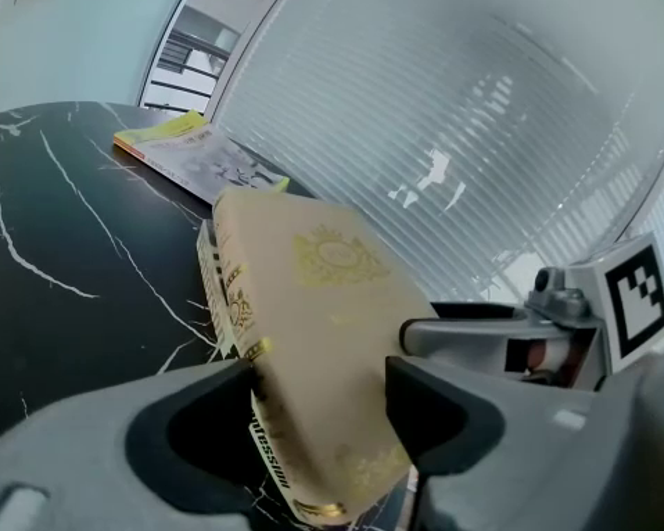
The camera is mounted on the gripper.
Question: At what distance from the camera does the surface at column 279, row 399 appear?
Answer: About 7.9 centimeters

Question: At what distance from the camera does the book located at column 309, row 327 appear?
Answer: About 9.8 centimeters

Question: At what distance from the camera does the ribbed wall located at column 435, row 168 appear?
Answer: About 39.0 centimeters

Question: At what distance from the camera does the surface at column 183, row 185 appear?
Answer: About 22.9 centimeters

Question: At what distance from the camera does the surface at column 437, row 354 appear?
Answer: About 10.7 centimeters

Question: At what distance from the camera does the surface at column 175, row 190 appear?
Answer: About 22.1 centimeters

